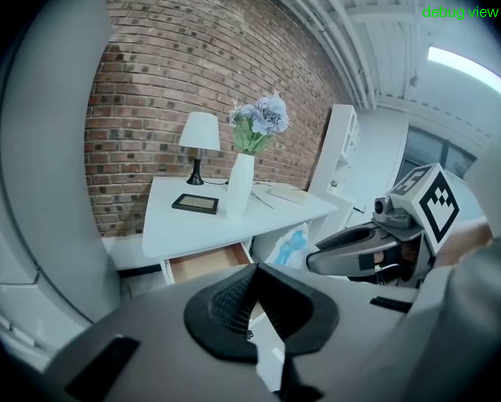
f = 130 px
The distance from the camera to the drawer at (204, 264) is 47 cm.
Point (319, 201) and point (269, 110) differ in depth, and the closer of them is point (269, 110).
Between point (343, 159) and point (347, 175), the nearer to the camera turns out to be point (343, 159).
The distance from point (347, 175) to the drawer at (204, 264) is 275 cm.
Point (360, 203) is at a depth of 208 cm.
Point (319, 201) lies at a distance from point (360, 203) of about 200 cm.
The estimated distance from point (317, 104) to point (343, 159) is 90 cm.
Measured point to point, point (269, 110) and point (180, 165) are 66 cm apart.
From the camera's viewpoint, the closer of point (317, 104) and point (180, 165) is point (180, 165).
